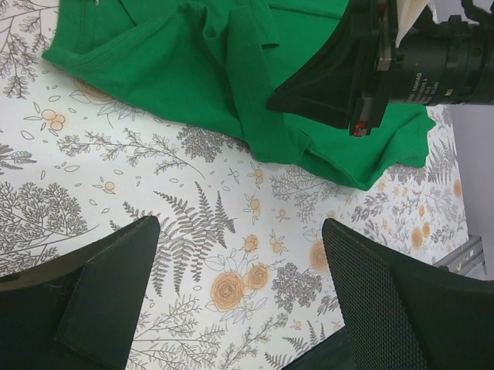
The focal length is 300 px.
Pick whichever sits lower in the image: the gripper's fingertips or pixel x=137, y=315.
pixel x=137, y=315
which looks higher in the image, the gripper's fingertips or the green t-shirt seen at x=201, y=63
the green t-shirt seen at x=201, y=63
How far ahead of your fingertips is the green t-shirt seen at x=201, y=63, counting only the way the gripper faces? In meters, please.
0.212
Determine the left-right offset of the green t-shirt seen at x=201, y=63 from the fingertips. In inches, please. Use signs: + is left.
1.6
